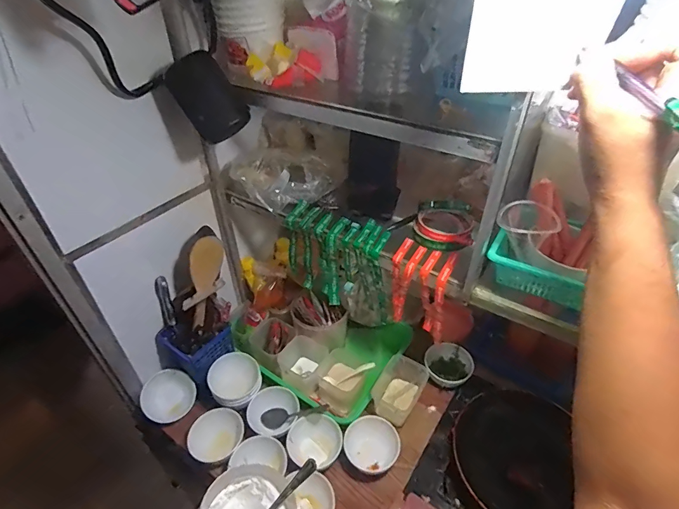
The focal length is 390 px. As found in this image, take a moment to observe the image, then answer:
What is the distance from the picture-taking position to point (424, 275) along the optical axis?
1.779ft

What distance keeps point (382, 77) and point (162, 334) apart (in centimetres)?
57.5

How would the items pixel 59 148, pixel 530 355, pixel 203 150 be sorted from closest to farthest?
pixel 59 148, pixel 203 150, pixel 530 355

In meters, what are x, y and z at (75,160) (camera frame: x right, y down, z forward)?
(-0.384, -0.136, 0.562)

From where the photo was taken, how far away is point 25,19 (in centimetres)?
39.4

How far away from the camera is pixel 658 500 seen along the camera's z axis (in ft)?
0.891

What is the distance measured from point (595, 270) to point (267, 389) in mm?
586

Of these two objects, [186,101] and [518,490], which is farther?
[518,490]

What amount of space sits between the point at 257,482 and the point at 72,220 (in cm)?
50.6

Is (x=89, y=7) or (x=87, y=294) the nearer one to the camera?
(x=89, y=7)

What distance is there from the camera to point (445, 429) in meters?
0.707

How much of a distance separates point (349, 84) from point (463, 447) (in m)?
0.643

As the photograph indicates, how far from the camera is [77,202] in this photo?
0.621 metres

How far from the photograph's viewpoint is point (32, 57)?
422 mm

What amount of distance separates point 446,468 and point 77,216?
749 mm

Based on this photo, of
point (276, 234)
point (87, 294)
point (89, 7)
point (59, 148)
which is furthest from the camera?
point (276, 234)

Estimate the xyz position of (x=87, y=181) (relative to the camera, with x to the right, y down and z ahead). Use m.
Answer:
(-0.398, -0.116, 0.610)

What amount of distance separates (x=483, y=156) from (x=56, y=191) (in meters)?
0.601

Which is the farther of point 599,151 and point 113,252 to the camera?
point 113,252

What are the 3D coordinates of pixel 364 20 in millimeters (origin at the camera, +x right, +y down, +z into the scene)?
(31, -289, 477)

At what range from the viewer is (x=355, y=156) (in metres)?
0.602

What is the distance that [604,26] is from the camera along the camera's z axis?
1.003 feet

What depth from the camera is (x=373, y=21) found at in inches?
18.79
